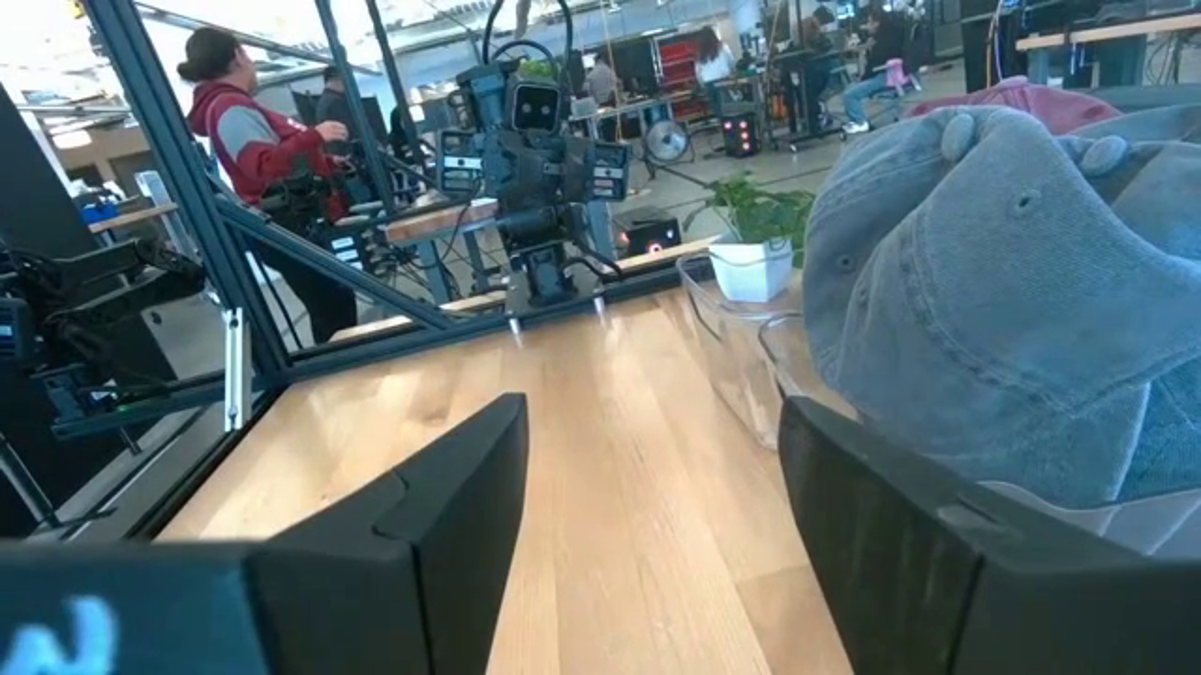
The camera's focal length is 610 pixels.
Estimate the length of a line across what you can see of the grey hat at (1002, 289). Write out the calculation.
Real size ≈ 12.7 cm
Edges: (1002, 109), (1002, 480)
Size in pixels = 480 - 109 = 371 px
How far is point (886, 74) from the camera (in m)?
3.985
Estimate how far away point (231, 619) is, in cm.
3.5
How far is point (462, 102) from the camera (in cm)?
63.0
